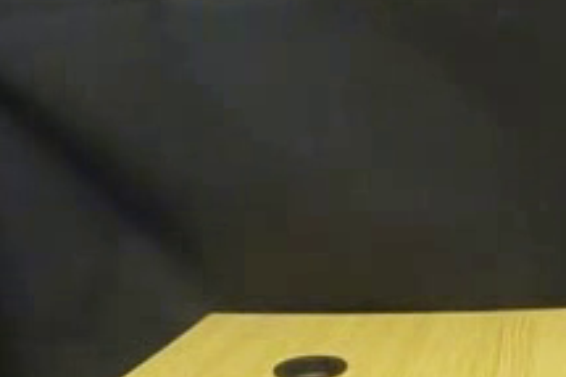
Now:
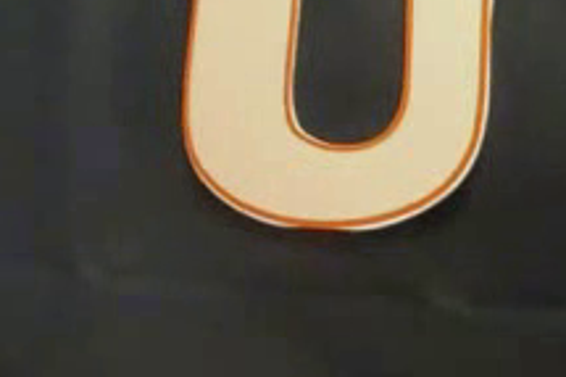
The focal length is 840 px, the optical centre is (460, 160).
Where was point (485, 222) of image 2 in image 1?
out of view
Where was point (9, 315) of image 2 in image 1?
[100, 58]
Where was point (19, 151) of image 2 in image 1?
out of view
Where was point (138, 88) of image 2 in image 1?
out of view
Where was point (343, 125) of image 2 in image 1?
out of view
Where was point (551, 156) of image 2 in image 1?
out of view
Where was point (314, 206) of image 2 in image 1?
out of view
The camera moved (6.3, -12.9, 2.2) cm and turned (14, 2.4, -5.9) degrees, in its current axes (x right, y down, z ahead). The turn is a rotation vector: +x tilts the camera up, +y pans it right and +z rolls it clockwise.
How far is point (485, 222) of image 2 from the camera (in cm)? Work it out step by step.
In image 1: out of view, so can't triangulate
Estimated depth ≈ 67.3 cm
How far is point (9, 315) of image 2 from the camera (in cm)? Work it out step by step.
In image 1: (100, 58)
Lens distortion: too large to triangulate
Estimated depth ≈ 69.6 cm
